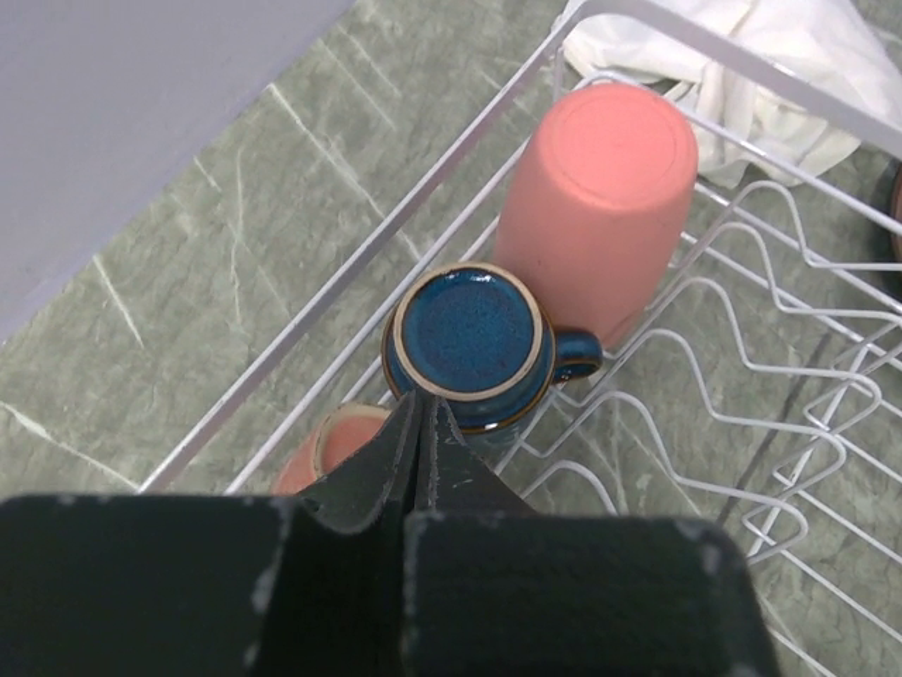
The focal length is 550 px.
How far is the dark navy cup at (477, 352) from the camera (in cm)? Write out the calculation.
Actual size ~ 6.0 cm
Opposite edges: (403, 298), (542, 400)
Size in pixels = sqrt((542 - 403)**2 + (400 - 298)**2) = 172 px
Distance from the camera = focal length * actual size / size in pixels = 550 * 6.0 / 172 = 19.2 cm
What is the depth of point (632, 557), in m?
0.032
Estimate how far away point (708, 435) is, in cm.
27.7
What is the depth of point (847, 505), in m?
0.265
